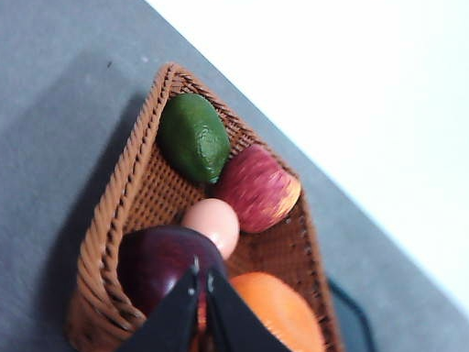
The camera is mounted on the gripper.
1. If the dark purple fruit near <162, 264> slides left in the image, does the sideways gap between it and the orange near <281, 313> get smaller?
no
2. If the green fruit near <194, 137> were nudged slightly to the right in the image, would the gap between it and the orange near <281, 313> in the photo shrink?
yes
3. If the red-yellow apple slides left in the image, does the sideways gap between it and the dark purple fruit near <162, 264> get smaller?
yes
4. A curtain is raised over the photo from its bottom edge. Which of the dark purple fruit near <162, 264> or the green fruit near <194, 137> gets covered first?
the dark purple fruit
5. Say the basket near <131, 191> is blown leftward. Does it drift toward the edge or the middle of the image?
the edge
